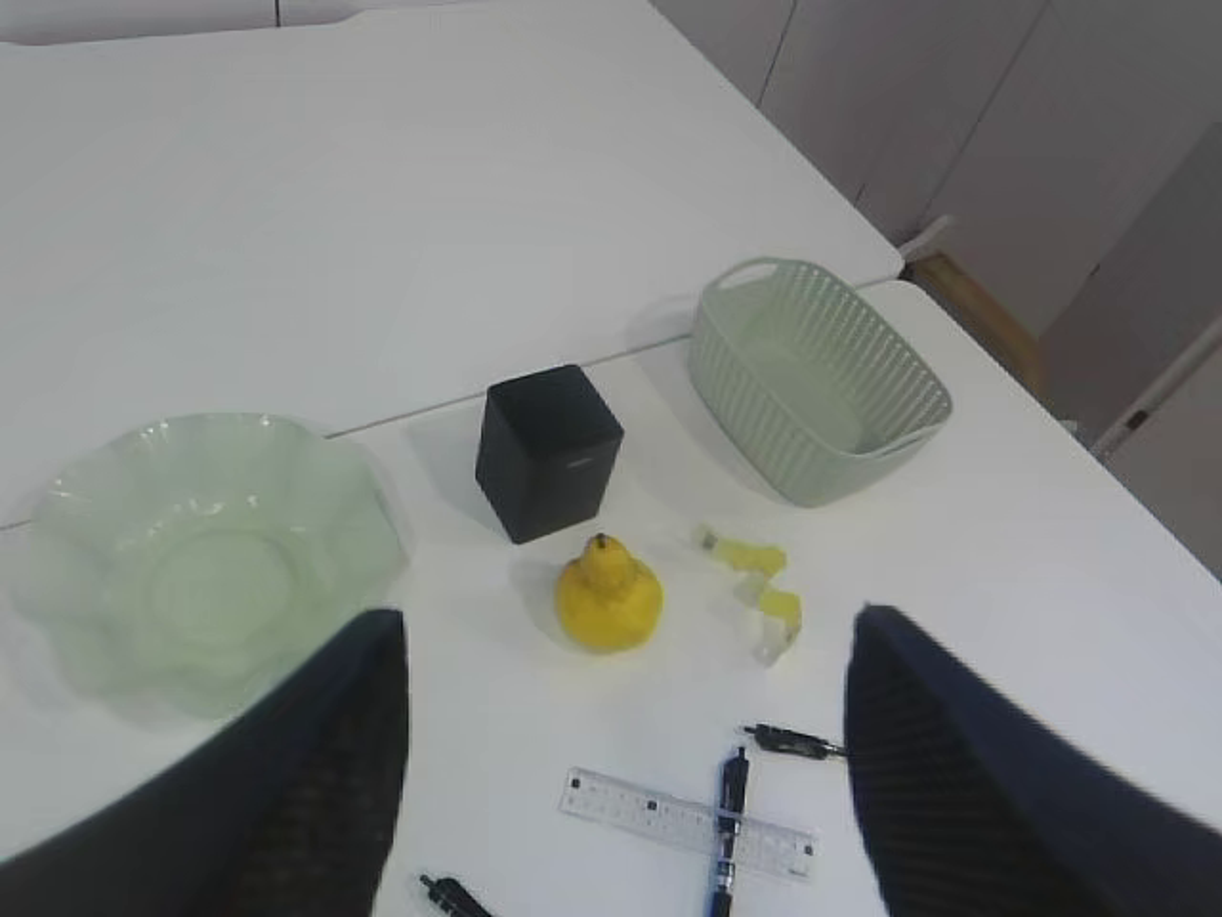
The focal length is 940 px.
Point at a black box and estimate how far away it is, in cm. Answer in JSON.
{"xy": [548, 440], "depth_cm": 64.0}
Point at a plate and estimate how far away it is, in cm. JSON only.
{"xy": [201, 553], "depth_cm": 64.3}
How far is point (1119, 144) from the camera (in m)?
1.759
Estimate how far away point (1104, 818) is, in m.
0.073
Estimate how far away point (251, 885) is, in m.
0.072
